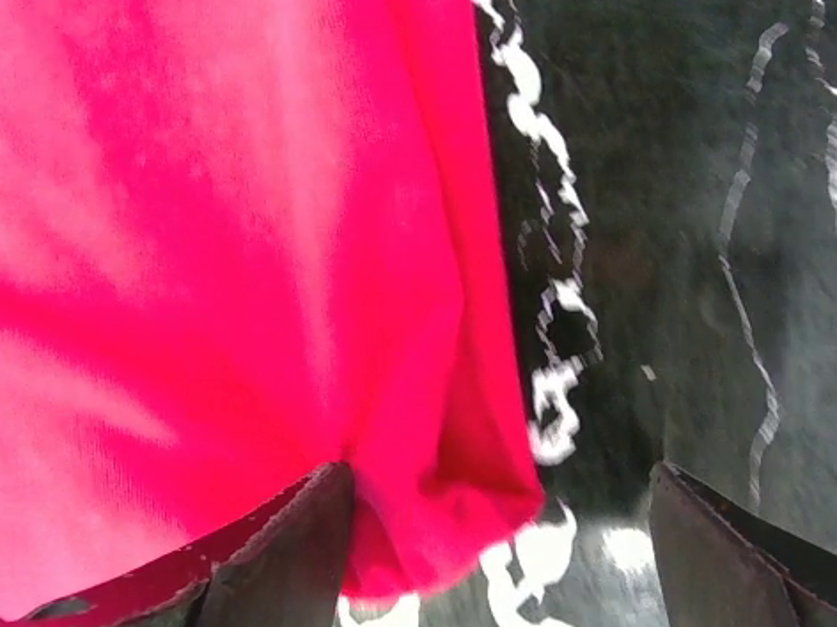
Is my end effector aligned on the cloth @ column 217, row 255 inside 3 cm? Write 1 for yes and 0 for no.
0

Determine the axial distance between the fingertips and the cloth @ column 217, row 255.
approx. 3.0 cm

